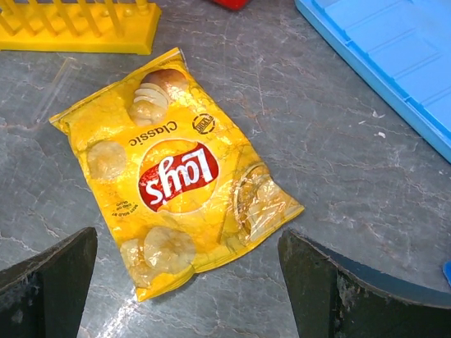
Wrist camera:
Question: how far in front of the tool tip is the yellow test tube rack at (56, 26), along the approach
Measure in mm. Format: JSON
Answer: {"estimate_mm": 376}

Question: You're trying to reach the yellow test tube rack at (56, 26). Move left or right? Format: JSON
Answer: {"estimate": "left"}

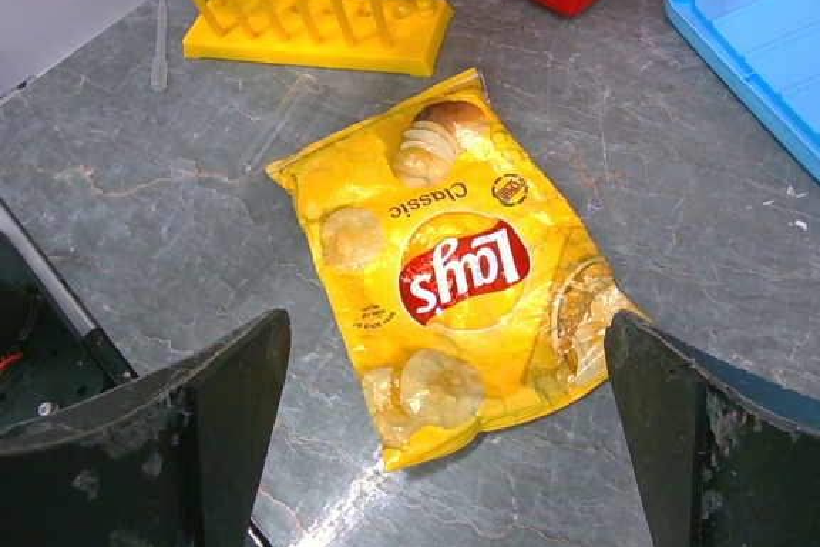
Question: how far in front of the tool tip is the yellow test tube rack at (375, 32), along the approach
Measure in mm. Format: JSON
Answer: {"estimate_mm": 361}

Question: You're trying to reach the yellow test tube rack at (375, 32). Move left or right? Format: JSON
Answer: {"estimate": "left"}

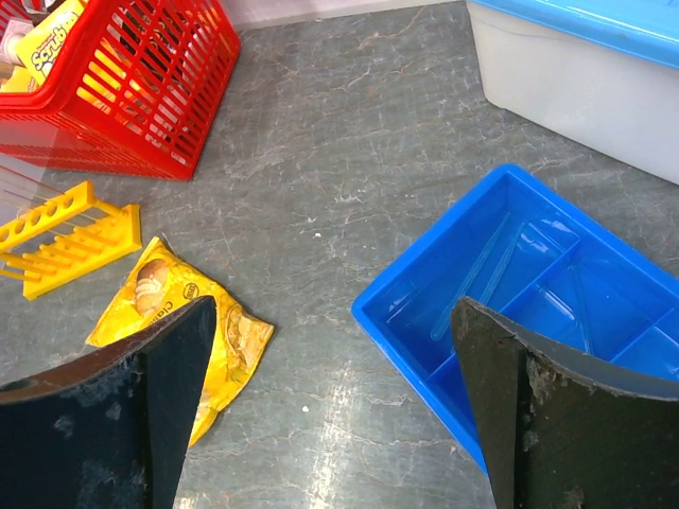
Question: how far in front of the tool tip is the storage box at (586, 68), along the approach
Measure in mm. Format: JSON
Answer: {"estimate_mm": 241}

Question: You're trying to reach the storage box at (586, 68). Move left or right? Format: JSON
Answer: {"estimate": "right"}

